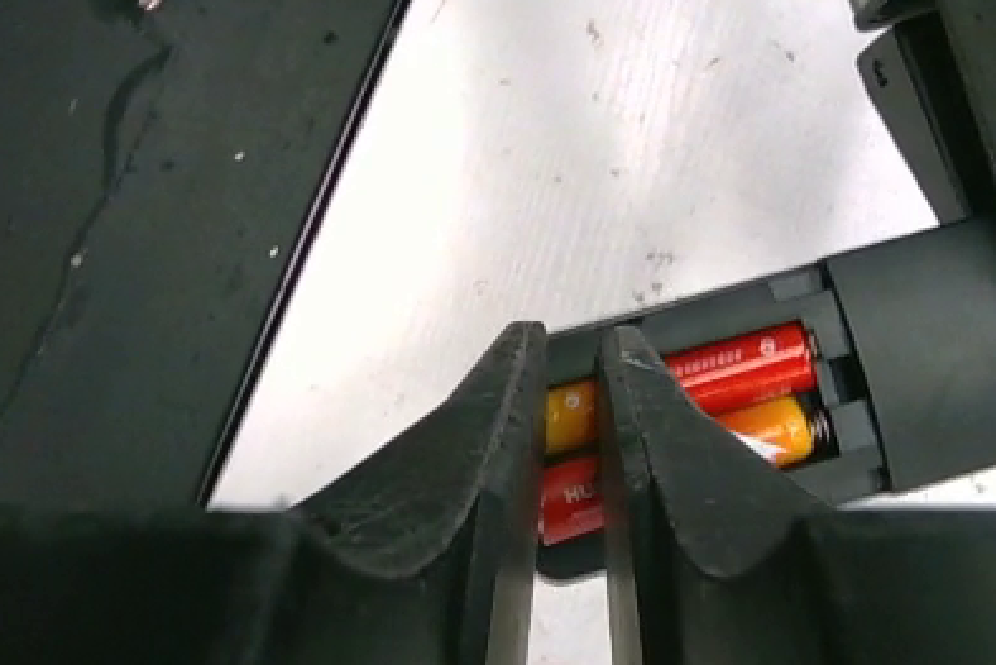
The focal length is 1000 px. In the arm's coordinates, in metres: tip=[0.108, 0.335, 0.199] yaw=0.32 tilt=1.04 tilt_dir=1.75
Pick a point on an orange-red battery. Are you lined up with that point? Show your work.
Orange-red battery: pixel (741, 370)
Where the gripper would land if lowered straight down: (568, 352)
Offset right in the image ~ 0.025 m
Offset up in the image ~ -0.003 m
Image right, in the arm's axes = (cos(yaw), sin(yaw)) = (cos(0.32), sin(0.32)) = (0.949, 0.315)
Image up, in the arm's axes = (-sin(yaw), cos(yaw)) = (-0.315, 0.949)
Move = offset right * image right + offset up * image up = 0.025 * (0.949, 0.315) + (-0.003) * (-0.315, 0.949) = (0.025, 0.005) m
New position = tip + move = (0.108, 0.335) + (0.025, 0.005) = (0.133, 0.340) m
Distance to move = sqrt(0.025**2 + 0.005**2) = 0.025 m
Lined up (within 0.02 m)? 0.025 >= 0.02, so no
